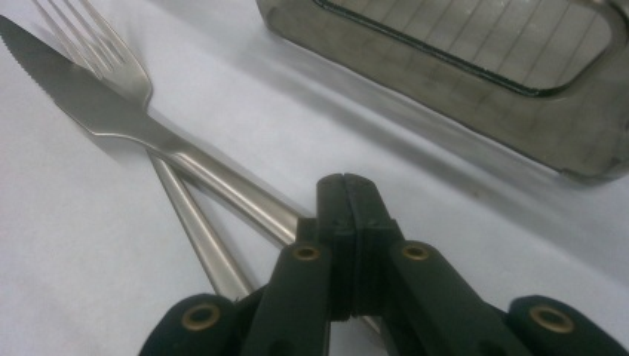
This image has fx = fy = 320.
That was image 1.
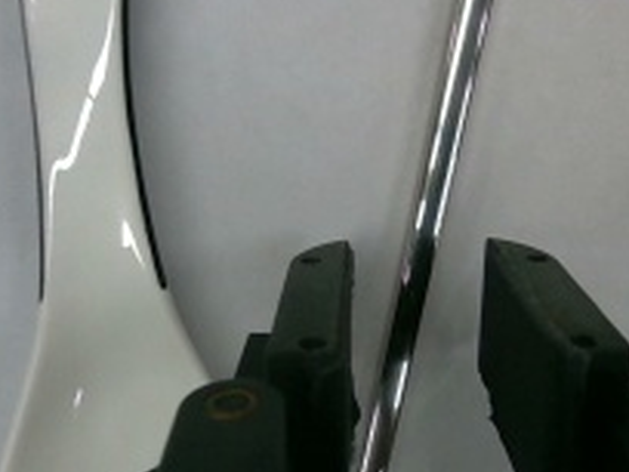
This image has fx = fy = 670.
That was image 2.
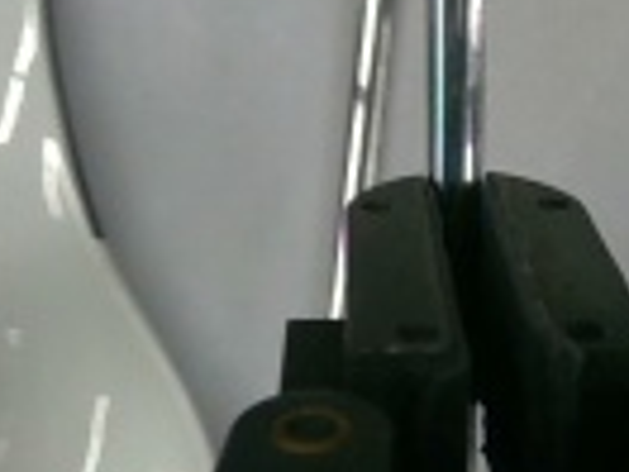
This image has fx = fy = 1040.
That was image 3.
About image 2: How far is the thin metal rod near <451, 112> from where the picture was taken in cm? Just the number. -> 12
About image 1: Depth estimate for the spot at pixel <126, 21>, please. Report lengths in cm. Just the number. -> 16
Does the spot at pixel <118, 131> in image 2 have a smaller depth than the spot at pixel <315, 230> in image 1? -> no
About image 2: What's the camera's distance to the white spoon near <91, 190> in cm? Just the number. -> 11
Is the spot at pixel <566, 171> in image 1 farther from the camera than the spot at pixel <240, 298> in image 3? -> no
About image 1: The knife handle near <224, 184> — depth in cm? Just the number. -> 10
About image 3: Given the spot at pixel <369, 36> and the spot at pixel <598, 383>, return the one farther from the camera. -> spot at pixel <369, 36>
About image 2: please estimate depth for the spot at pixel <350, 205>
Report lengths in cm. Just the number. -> 12
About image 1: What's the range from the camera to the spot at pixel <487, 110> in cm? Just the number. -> 10
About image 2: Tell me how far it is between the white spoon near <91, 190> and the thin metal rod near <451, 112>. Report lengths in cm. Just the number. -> 6
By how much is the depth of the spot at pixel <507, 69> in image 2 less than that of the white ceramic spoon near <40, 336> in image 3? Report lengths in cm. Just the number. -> 6
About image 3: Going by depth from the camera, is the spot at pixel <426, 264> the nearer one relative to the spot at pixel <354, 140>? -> yes
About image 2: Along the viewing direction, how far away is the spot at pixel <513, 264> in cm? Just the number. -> 9
